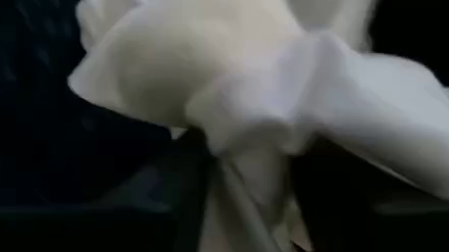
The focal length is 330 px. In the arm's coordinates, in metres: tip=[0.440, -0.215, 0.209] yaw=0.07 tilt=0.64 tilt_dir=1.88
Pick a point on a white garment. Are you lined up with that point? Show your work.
White garment: at (225, 36)
Going straight down, the gripper lands at: (246, 134)
Error right in the picture ~ -0.004 m
Error up in the picture ~ 0.028 m
Picture right, in the arm's axes = (cos(yaw), sin(yaw)) = (cos(0.07), sin(0.07)) = (0.998, 0.070)
Picture up, in the arm's axes = (-sin(yaw), cos(yaw)) = (-0.070, 0.998)
Move = error right * picture right + error up * picture up = -0.004 * (0.998, 0.070) + 0.028 * (-0.070, 0.998) = (-0.006, 0.028) m
Goal = tip + move = (0.440, -0.215) + (-0.006, 0.028) = (0.434, -0.187) m
Distance to move = sqrt((-0.006)**2 + 0.028**2) = 0.029 m
Lined up (within 0.02 m)? 0.029 >= 0.02, so no
